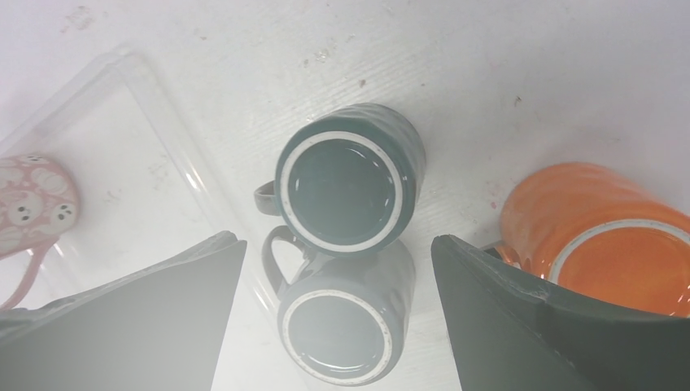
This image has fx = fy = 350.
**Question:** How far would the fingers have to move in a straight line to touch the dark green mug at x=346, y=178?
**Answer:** 2.0 in

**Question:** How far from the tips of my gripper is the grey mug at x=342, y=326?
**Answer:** 3.6 in

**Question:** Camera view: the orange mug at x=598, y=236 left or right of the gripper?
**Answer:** right

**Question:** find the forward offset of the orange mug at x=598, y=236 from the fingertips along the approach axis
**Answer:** 0.4 in

